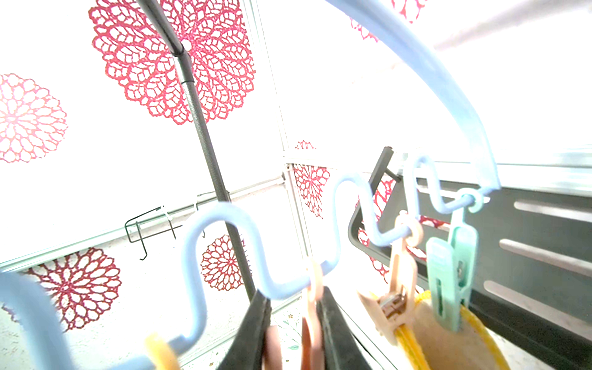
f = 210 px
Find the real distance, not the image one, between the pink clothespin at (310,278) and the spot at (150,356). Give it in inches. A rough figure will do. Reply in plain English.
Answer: It's about 2 in.
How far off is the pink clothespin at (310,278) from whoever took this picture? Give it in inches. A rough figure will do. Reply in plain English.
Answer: It's about 3 in away.
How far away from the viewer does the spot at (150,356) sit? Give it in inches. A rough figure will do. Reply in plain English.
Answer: Its depth is about 3 in.
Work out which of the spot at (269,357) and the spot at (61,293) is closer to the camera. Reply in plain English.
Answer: The spot at (269,357) is the nearer one.
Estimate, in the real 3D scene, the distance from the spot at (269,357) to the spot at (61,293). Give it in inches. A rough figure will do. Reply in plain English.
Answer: Just about 28 in.
